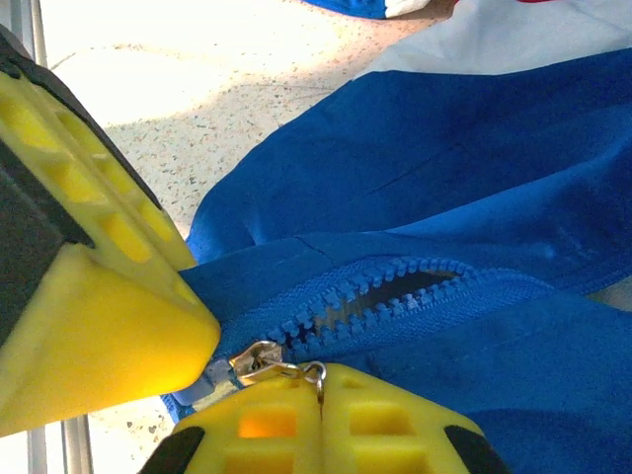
Input: quick check: point (147, 260) or point (511, 163) closer to cam?
Output: Point (147, 260).
Input: How far back from the lens is point (392, 405)? Measure in inches.
Output: 2.8 inches.
Input: Identify whichever of point (72, 96) and point (32, 43) lies farther from the camera.
Output: Point (32, 43).
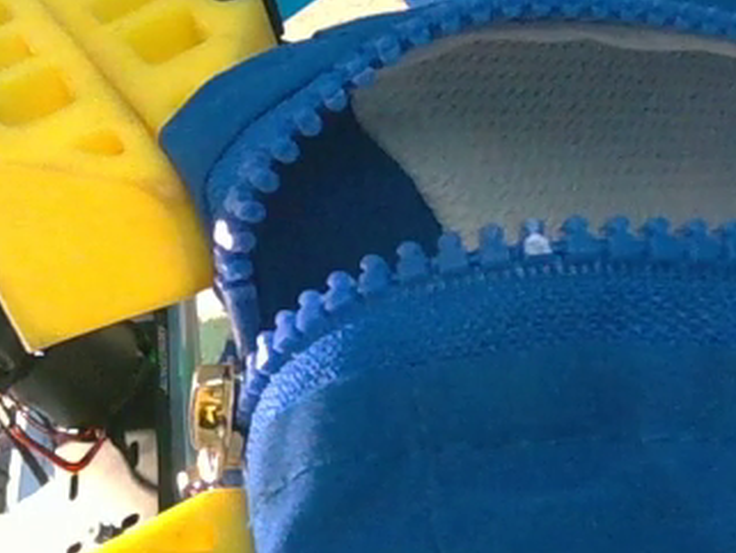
Input: quick check: point (374, 542) or point (17, 221) closer to cam?
Output: Point (374, 542).
Input: How far back from the lens is point (386, 487)? Measure in inches.
Output: 2.6 inches.
